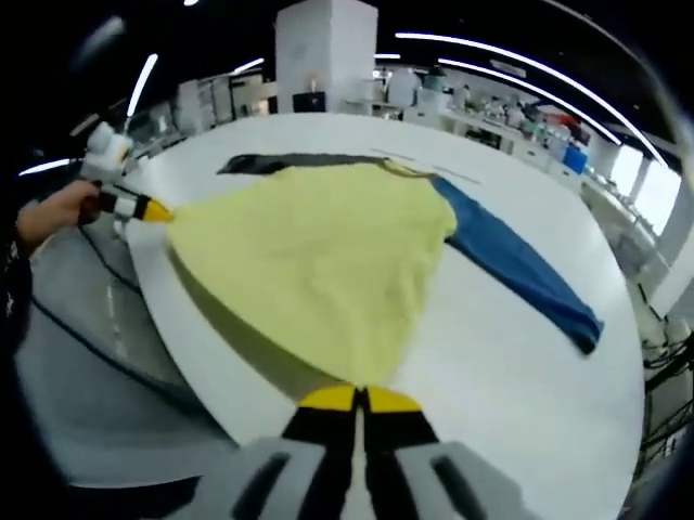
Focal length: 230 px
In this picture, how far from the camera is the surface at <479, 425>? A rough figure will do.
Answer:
The surface at <479, 425> has a depth from the camera of 127 mm.
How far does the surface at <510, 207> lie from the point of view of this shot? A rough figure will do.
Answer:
The depth of the surface at <510, 207> is 364 mm.
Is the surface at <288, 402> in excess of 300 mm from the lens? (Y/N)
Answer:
N
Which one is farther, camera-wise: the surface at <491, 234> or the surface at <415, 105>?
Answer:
Between the surface at <491, 234> and the surface at <415, 105>, the one lying at greater depth is the surface at <415, 105>.
